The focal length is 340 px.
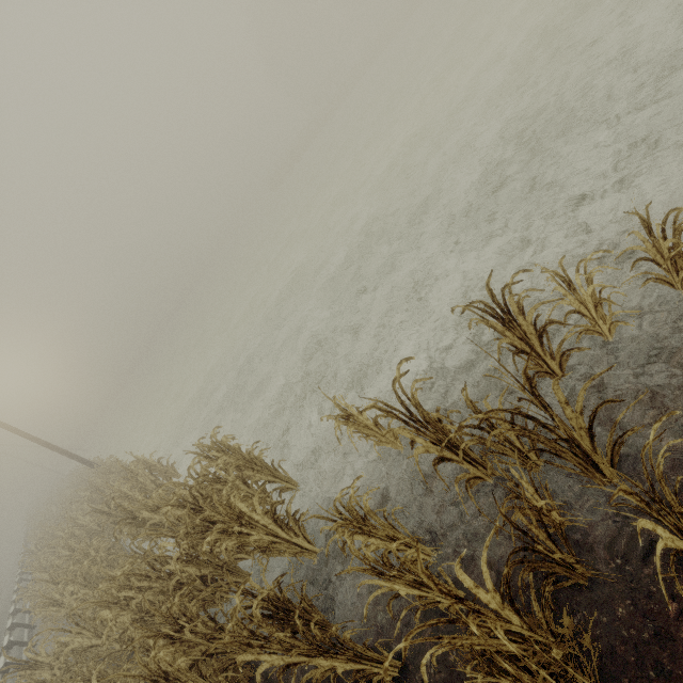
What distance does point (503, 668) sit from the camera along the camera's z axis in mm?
2365

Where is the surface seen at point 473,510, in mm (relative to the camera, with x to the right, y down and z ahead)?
(1472, 1889, 3814)

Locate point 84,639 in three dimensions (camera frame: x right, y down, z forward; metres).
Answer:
(-5.04, 5.86, 6.71)

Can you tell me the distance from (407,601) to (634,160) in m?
6.61

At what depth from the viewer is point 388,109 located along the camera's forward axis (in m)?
22.7

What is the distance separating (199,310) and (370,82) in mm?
34121

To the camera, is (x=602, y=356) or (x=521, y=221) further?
(x=521, y=221)

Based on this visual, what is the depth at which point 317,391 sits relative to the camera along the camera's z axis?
8141mm

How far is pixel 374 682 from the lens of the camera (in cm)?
301

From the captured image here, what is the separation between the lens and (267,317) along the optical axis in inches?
606

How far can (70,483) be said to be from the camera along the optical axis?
2380 cm

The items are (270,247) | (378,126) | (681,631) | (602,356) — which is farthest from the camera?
(270,247)

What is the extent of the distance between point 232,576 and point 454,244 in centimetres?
758

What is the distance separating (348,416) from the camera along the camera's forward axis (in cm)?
448

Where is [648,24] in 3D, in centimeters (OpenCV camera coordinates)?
(580, -601, 646)

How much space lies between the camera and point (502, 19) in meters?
14.1

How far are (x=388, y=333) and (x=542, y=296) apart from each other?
3064mm

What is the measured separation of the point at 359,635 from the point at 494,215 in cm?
713

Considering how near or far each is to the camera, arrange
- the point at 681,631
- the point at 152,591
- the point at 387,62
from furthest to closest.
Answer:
the point at 387,62
the point at 152,591
the point at 681,631

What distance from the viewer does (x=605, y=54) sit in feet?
22.8

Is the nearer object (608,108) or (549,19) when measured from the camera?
(608,108)
